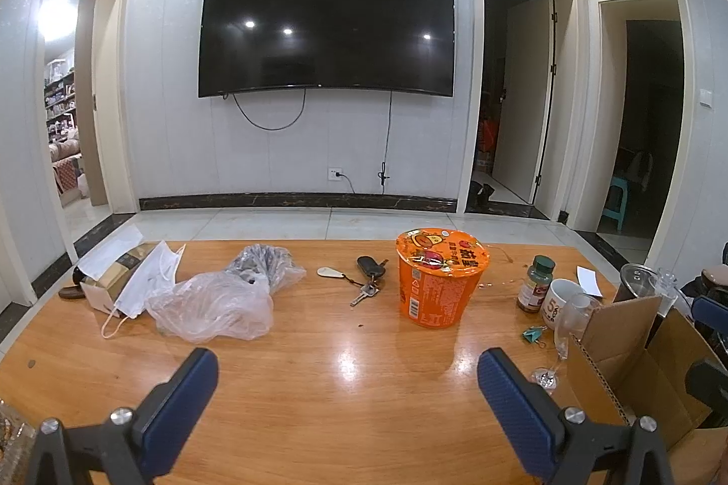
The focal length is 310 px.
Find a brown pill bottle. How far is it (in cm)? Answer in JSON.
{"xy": [534, 283], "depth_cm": 44.3}
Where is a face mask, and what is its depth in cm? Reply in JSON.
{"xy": [142, 290], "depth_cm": 44.9}
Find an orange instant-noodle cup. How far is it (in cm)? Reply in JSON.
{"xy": [441, 277], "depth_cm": 38.2}
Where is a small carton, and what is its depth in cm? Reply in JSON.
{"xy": [109, 280], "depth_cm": 40.4}
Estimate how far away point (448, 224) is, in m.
1.95
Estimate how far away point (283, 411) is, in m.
0.32
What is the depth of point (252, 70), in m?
1.54
